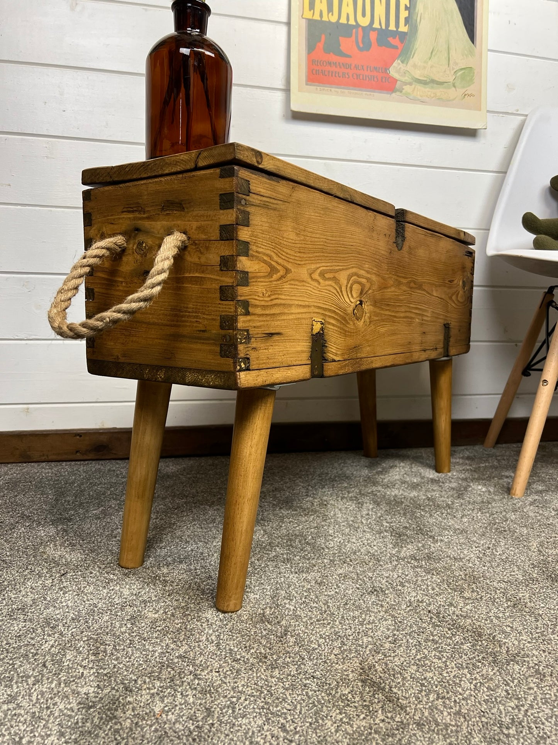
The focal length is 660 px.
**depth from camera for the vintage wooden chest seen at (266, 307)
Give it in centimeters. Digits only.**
78.7

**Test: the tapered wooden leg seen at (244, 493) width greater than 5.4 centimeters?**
No

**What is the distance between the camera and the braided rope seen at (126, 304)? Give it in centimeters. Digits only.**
74.4

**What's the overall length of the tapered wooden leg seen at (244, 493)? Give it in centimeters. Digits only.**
27.9

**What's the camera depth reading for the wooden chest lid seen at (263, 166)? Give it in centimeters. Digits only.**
76.8

